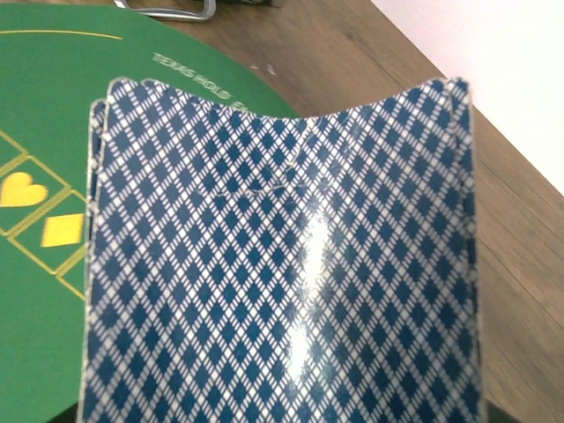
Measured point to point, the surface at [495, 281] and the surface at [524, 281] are 4.0 centimeters apart.
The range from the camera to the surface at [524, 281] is 36.7 centimeters.
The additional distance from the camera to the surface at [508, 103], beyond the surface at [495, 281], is 8.8 centimeters.
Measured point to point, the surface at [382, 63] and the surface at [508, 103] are 17.3 centimeters apart.
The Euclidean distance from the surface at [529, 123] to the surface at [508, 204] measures 11.6 centimeters.
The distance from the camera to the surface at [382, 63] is 45.6 centimeters.
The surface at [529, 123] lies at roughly 43.7 centimeters from the camera.
